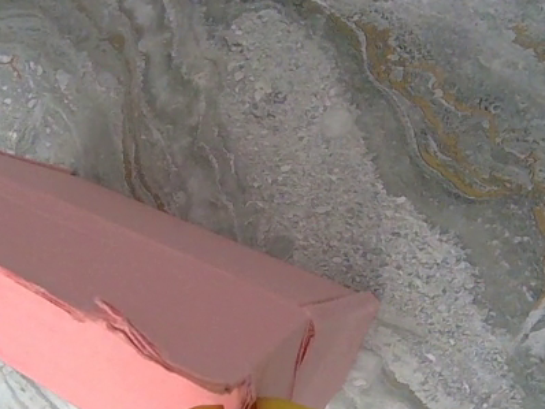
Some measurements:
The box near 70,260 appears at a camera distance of 11.4 cm.
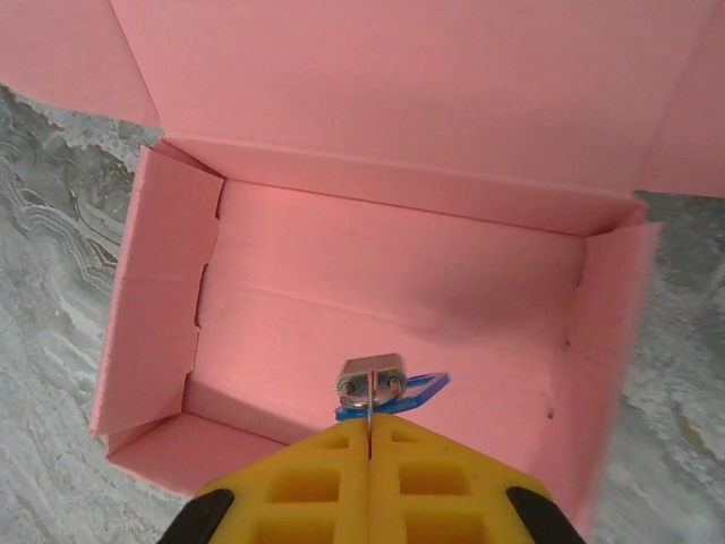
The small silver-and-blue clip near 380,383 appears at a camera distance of 11.2 cm.
